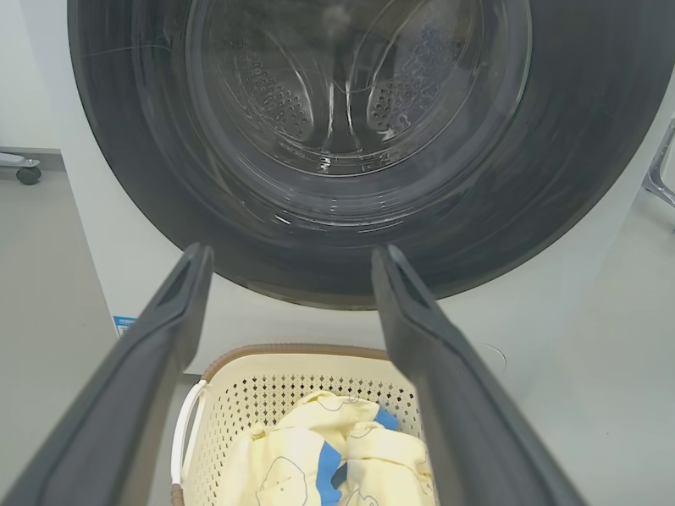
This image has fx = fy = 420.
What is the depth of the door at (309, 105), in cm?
34.7
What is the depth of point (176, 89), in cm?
38.4
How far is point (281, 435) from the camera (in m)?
0.469
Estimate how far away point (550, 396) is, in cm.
60.2
